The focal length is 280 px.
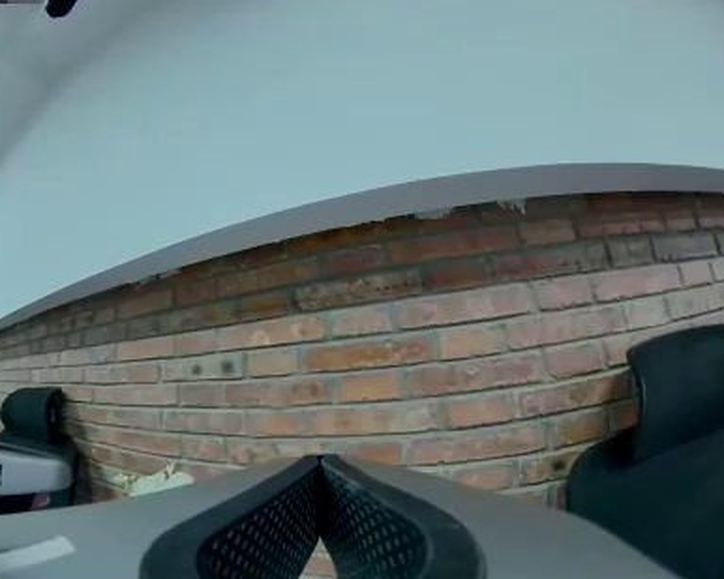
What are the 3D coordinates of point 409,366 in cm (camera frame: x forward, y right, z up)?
(46.2, 8.1, -12.7)

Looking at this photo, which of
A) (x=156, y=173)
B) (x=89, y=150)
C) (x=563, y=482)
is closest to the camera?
(x=563, y=482)

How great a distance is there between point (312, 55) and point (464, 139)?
0.365 m

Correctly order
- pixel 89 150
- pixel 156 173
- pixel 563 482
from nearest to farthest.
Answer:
pixel 563 482 → pixel 156 173 → pixel 89 150

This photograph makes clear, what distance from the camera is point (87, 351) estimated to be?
58.5 centimetres

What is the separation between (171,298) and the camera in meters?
0.566

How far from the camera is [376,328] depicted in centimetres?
48.3

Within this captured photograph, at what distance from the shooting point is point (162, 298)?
571mm

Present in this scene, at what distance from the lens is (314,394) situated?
0.471m

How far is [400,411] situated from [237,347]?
0.331 metres

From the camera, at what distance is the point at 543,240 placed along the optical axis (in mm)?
476

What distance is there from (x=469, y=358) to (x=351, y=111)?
44.7 centimetres

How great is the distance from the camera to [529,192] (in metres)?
0.435

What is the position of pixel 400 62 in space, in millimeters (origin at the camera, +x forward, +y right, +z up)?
(448, 80, 408)

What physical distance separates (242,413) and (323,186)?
433mm

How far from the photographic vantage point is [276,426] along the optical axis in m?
0.465

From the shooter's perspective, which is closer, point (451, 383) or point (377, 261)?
point (451, 383)

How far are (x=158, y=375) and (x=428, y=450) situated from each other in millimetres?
593

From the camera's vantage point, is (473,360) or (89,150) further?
(89,150)

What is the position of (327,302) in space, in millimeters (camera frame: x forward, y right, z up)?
(507, -62, -23)

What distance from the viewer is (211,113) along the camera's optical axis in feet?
1.630

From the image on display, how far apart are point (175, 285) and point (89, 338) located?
1.276 ft

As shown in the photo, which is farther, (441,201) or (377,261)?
(377,261)
